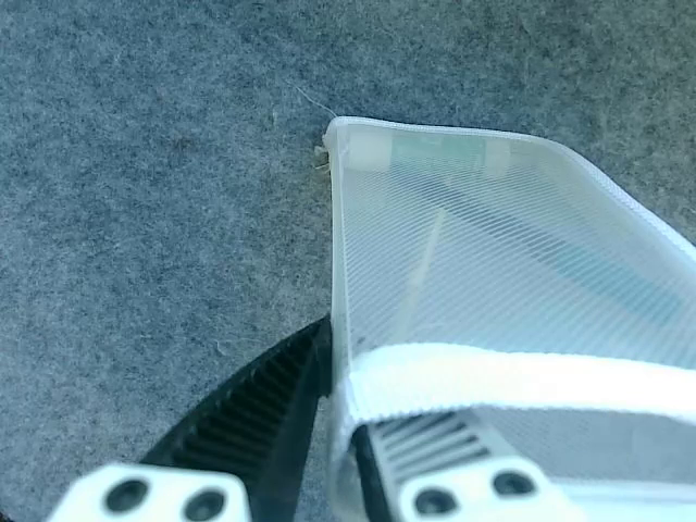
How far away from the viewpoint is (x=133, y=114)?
0.269 meters

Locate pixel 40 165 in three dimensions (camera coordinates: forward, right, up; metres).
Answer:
(0.268, -0.168, 0.053)

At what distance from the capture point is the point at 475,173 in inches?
10.19

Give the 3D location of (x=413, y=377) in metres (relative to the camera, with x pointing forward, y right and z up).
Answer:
(0.100, 0.013, -0.023)

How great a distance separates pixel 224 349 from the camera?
27.2 centimetres

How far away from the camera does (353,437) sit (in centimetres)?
9.6

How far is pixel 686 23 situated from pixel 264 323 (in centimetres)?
29.6

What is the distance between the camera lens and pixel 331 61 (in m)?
0.272

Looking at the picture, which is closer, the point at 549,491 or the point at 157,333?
the point at 549,491

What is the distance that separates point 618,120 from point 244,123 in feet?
0.688

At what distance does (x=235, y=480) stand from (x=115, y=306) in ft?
0.736

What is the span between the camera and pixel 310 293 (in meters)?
0.273

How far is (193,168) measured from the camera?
0.887 ft

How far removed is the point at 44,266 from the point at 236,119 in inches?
5.20

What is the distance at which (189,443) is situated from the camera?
0.285 feet

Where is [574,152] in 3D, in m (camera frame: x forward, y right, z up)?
(0.273, 0.125, 0.062)

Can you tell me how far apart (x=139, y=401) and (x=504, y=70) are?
273 mm

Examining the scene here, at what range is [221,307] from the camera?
0.891 ft

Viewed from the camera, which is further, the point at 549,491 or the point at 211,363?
the point at 211,363

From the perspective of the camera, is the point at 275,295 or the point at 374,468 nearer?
the point at 374,468

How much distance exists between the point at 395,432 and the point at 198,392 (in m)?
0.208
